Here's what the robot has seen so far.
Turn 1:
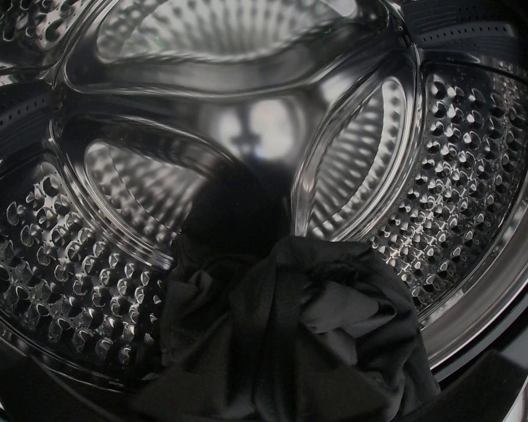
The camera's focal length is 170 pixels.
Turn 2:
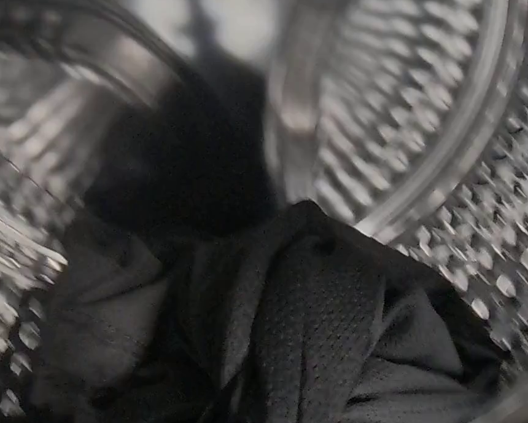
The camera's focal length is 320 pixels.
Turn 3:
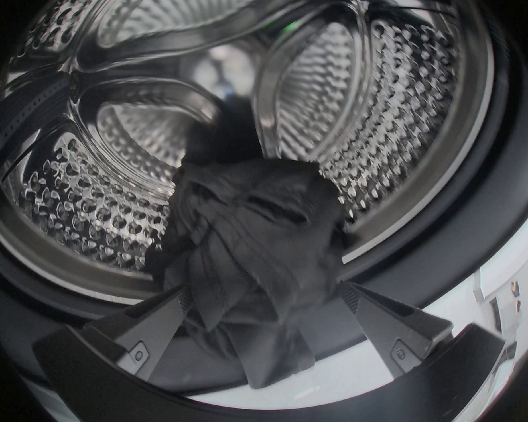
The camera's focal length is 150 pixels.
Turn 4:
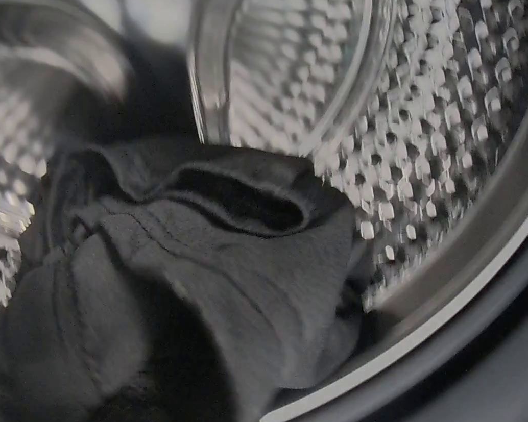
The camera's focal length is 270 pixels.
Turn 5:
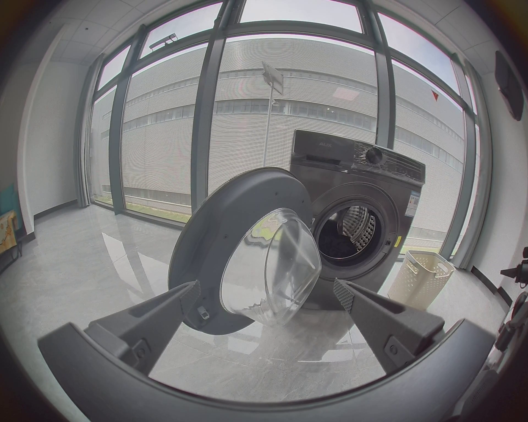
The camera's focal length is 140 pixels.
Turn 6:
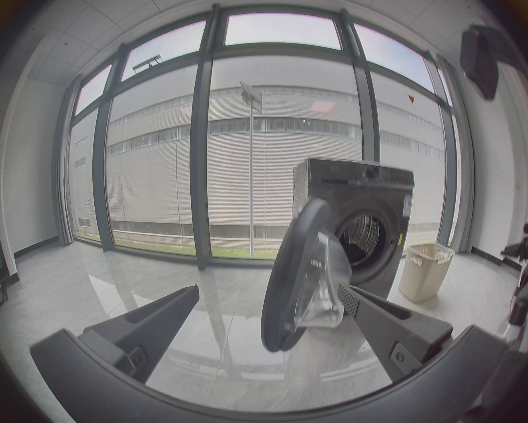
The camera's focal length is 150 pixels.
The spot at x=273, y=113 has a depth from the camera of 1.117 metres.
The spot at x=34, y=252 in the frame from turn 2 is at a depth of 0.231 metres.
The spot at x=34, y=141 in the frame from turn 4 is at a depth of 0.175 metres.
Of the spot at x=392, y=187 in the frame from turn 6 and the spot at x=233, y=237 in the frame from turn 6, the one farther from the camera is the spot at x=233, y=237 in the frame from turn 6.
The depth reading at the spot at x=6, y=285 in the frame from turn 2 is 0.204 metres.
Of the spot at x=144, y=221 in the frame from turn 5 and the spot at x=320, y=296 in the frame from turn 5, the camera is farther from the spot at x=144, y=221 in the frame from turn 5.
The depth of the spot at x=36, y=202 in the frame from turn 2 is 0.222 metres.
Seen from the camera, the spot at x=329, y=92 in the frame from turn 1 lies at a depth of 0.143 metres.
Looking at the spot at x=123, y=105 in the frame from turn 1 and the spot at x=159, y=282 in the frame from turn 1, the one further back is the spot at x=159, y=282 in the frame from turn 1.
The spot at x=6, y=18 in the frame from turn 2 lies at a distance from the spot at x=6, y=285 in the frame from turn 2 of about 0.192 metres.
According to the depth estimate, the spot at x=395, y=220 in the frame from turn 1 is 0.258 metres from the camera.
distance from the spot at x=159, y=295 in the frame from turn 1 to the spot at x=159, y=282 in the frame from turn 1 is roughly 0.022 metres
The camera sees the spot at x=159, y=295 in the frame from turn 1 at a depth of 0.208 metres.
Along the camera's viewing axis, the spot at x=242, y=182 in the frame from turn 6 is 1.233 metres out.
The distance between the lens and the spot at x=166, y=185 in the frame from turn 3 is 0.263 metres.
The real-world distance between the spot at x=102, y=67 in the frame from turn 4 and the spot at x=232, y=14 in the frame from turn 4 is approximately 0.104 metres.
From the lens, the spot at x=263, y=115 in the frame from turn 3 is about 0.186 metres away.
